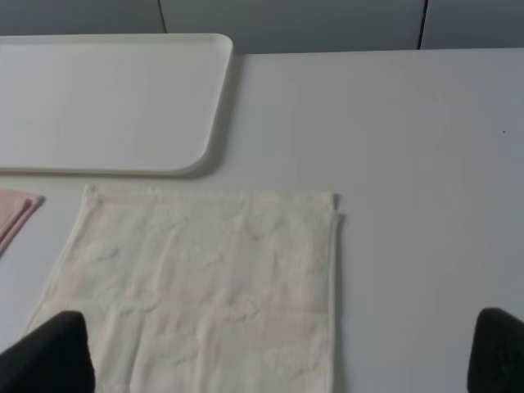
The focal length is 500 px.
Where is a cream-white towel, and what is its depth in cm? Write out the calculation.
Position in the image: (205, 279)
Edges: (47, 288), (334, 296)
Size in pixels = √((334 - 47)² + (296 - 288)²) = 287 px
Physical size ≈ 24.3 cm
Distance from the camera = focal length × physical size / size in pixels = 500 × 24.3 / 287 = 42.3 cm
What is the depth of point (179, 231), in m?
0.457
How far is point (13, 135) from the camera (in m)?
0.554
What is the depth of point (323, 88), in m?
0.573
